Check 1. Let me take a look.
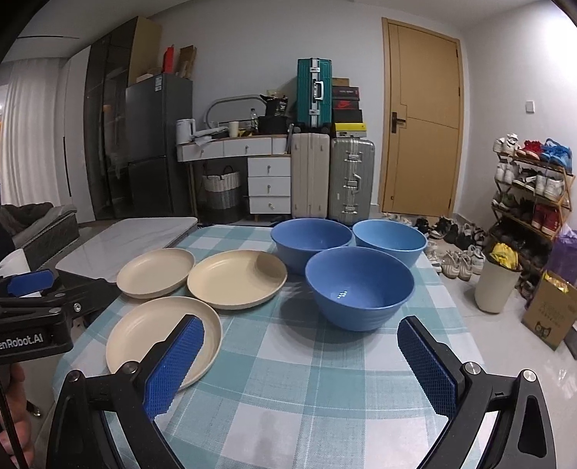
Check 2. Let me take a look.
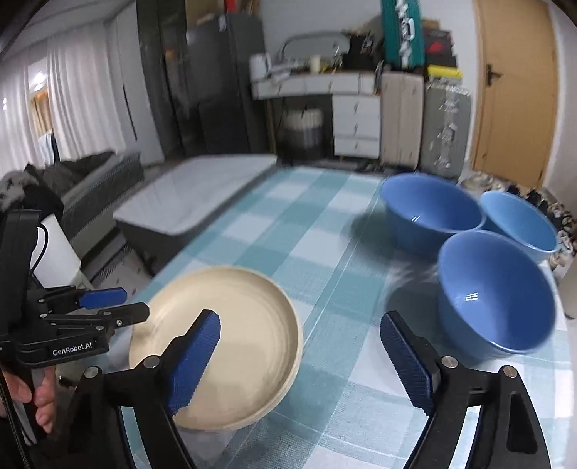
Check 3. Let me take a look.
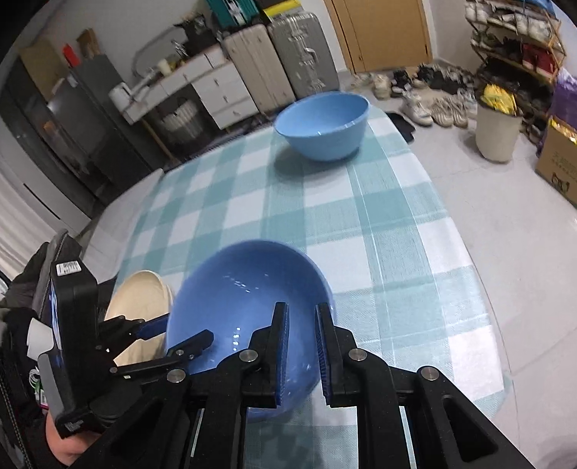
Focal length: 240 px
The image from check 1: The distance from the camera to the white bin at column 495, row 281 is 0.8 metres.
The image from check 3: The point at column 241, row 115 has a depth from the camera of 1.7 metres.
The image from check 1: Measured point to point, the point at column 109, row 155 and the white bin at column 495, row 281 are 3.3 metres apart.
